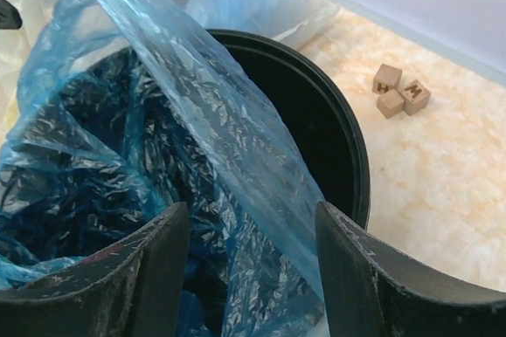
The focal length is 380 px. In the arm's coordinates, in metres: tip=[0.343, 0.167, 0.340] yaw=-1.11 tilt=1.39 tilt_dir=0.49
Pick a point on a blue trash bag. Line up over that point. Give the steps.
Blue trash bag: at (149, 130)
Where the gripper would land: (252, 211)
Gap right in the image ≈ -0.106 m
Gap up in the image ≈ 0.121 m
Image right, in the arm's axes = (cos(yaw), sin(yaw)) = (cos(-1.11), sin(-1.11)) = (0.445, -0.896)
Image up, in the arm's axes = (-sin(yaw), cos(yaw)) = (0.896, 0.445)
Move = gap right × image right + gap up × image up = -0.106 × (0.445, -0.896) + 0.121 × (0.896, 0.445) = (0.061, 0.149) m
Goal = tip + move = (0.343, 0.167) + (0.061, 0.149) = (0.404, 0.316) m
Distance to move = √(0.061² + 0.149²) = 0.161 m
Already lined up (within 0.02 m)? 0.161 ≥ 0.02, so no
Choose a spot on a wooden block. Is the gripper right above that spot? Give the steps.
Wooden block: at (388, 75)
Where the gripper would land: (252, 211)
Gap right in the image ≈ 0.142 m
Gap up in the image ≈ 0.301 m
Image right, in the arm's axes = (cos(yaw), sin(yaw)) = (cos(-1.11), sin(-1.11)) = (0.445, -0.896)
Image up, in the arm's axes = (-sin(yaw), cos(yaw)) = (0.896, 0.445)
Move = gap right × image right + gap up × image up = 0.142 × (0.445, -0.896) + 0.301 × (0.896, 0.445) = (0.333, 0.007) m
Goal = tip + move = (0.343, 0.167) + (0.333, 0.007) = (0.676, 0.174) m
Distance to move = √(0.333² + 0.007²) = 0.333 m
Lined up (within 0.02 m)? 0.333 ≥ 0.02, so no
